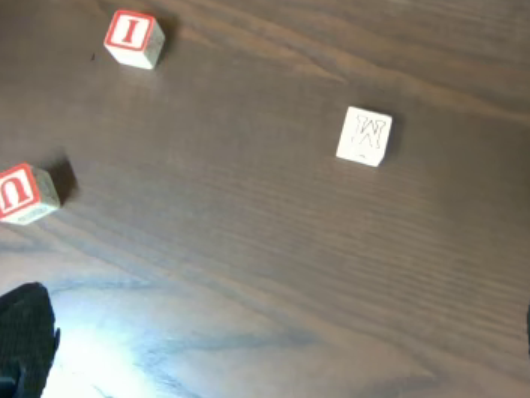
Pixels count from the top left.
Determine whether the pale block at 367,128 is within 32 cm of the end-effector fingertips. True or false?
True
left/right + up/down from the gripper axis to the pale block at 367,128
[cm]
5.4 right / 5.7 down
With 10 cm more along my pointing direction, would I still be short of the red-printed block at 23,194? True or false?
True
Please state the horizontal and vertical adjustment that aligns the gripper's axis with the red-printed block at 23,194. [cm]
17.3 left / 9.4 down
